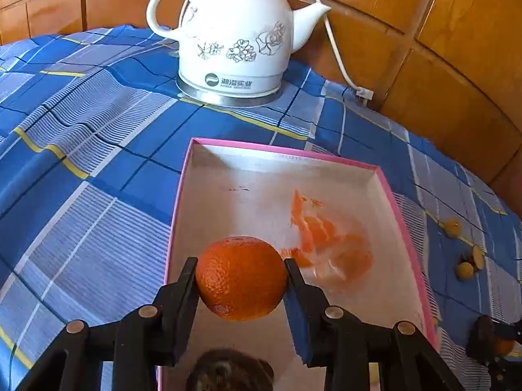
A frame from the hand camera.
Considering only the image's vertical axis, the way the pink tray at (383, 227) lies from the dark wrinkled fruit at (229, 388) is up.
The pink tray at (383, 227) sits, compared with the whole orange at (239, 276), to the right in the photo.
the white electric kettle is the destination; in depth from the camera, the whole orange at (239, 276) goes farther
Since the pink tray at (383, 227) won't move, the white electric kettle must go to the right in the image to meet it.
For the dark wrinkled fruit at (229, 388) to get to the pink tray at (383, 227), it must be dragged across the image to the right.
